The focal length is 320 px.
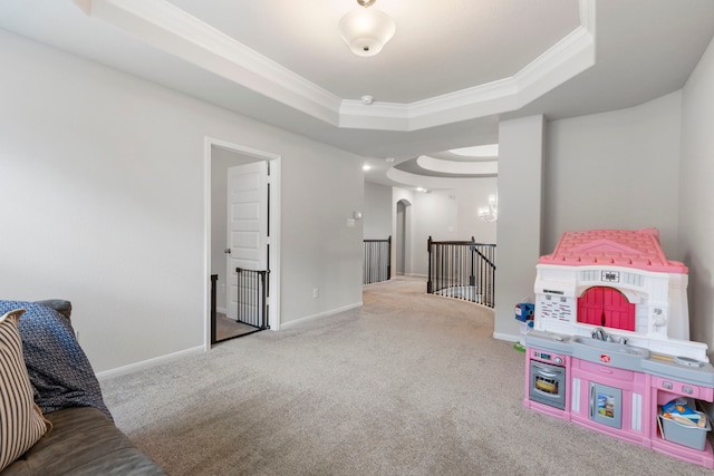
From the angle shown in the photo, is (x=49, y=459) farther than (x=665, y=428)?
No

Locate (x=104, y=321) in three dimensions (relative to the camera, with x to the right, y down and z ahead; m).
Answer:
(-2.03, 0.67, 2.60)

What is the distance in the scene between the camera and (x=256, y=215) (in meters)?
4.19

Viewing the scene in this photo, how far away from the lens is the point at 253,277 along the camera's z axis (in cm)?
422

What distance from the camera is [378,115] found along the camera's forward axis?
403cm

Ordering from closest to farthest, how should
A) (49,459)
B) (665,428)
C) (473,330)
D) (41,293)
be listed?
(49,459) < (665,428) < (41,293) < (473,330)

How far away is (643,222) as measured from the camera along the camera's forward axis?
10.9 ft

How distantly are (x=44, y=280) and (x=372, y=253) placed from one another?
6693 millimetres

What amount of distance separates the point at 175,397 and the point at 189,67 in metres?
2.55

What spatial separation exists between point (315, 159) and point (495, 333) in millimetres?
3250

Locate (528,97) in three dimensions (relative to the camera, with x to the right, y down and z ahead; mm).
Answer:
(1709, -1403, 3227)

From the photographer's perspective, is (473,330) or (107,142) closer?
(107,142)

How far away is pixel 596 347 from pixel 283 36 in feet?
10.6

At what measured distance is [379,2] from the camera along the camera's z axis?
228 cm

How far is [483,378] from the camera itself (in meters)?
2.73

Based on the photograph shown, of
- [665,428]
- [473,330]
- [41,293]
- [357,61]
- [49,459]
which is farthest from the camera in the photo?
[473,330]

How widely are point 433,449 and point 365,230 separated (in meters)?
7.00

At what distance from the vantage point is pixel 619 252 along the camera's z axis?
229 cm

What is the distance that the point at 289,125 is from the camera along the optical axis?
155 inches

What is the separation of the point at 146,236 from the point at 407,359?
264 cm

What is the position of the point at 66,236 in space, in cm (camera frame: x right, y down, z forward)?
(-219, -1, 244)

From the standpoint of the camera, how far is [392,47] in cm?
278

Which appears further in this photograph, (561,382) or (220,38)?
(220,38)
